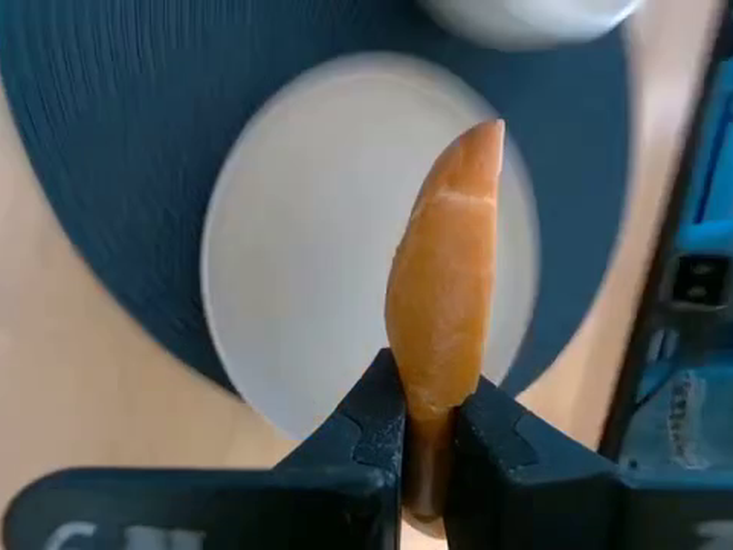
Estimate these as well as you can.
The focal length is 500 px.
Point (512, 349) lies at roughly 29.6 centimeters from the camera.
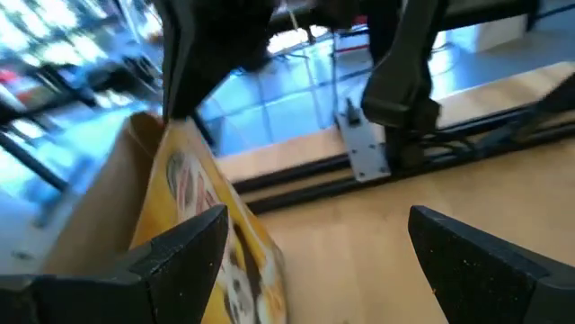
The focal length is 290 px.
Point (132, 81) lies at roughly 152.2 centimeters from the camera.
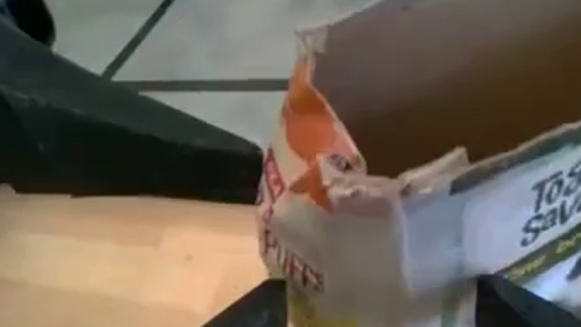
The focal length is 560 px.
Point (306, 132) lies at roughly 9.6 centimeters from the camera.
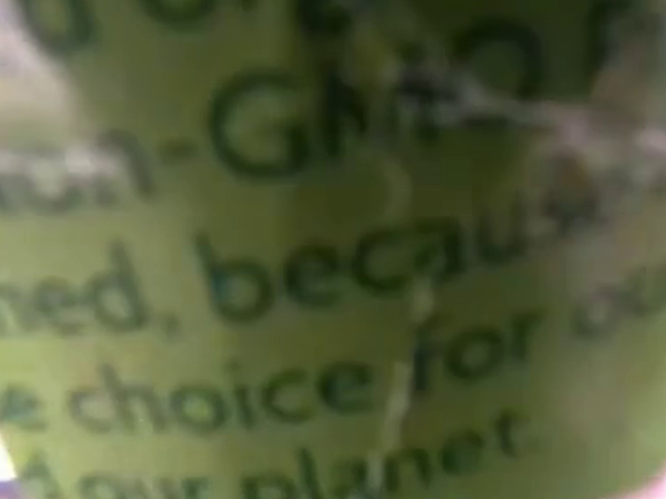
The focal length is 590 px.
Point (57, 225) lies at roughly 5.1 centimeters from the camera.
